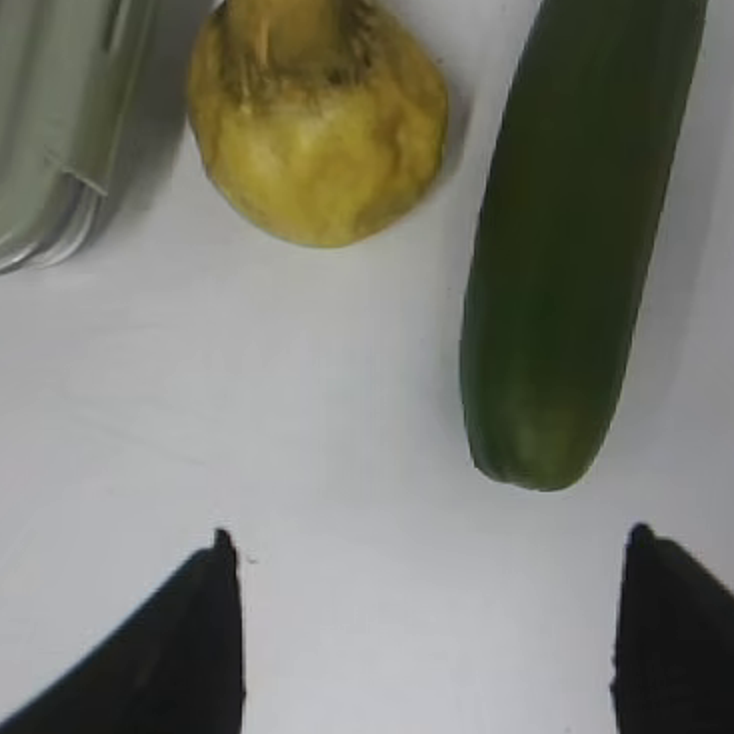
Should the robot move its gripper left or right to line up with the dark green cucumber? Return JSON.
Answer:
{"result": "right"}
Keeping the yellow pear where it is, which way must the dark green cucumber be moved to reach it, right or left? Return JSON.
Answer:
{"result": "left"}
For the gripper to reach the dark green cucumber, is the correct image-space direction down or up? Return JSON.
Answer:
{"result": "up"}
